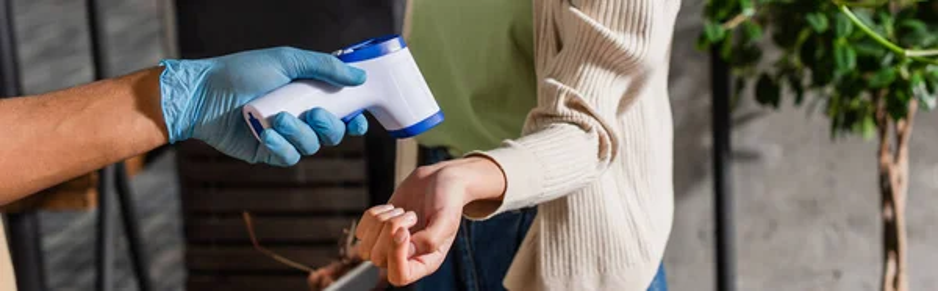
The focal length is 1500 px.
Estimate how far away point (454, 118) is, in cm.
156.8
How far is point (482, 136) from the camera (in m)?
1.535
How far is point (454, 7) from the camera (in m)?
1.528
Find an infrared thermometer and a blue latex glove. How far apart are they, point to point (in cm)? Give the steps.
Infrared thermometer: pixel (374, 96), depth ~ 125.6 cm
Blue latex glove: pixel (244, 82), depth ~ 123.7 cm
Offset in the image plane ~ 10.7 cm
Depth offset = 125.6 - 123.7 = 1.9 cm
Total distance = sqrt(offset in the image plane**2 + depth offset**2) = sqrt(10.7**2 + 1.9**2) = 10.9 cm
